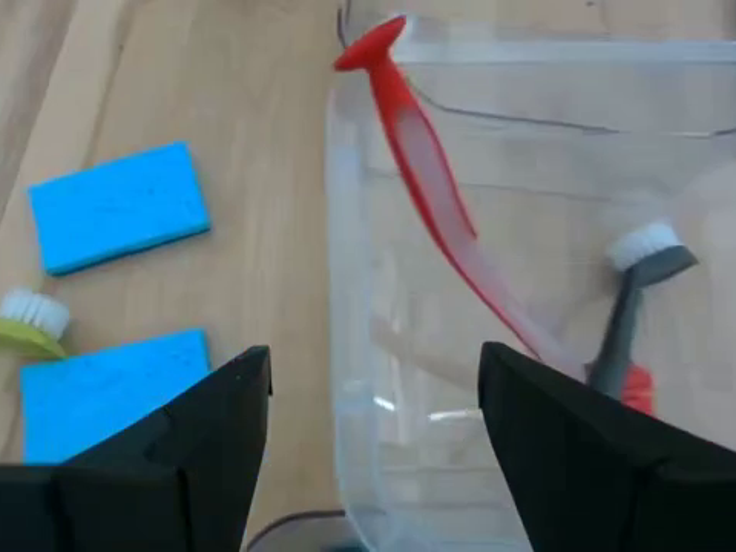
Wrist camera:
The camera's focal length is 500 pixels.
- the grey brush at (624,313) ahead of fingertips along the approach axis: 17.2 centimeters
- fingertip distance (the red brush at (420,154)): 10.9 centimeters
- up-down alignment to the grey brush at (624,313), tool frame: 6.7 centimeters down
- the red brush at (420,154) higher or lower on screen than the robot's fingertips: higher
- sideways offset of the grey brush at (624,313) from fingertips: 16.9 centimeters right
